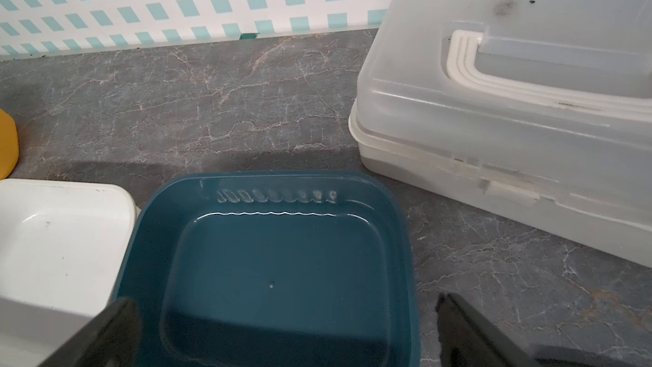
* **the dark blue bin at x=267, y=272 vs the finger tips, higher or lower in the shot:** higher
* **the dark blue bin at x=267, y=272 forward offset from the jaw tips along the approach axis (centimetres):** 15.9
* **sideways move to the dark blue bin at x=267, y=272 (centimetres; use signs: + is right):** -1.8
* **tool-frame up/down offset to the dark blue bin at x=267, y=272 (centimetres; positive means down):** 15.3
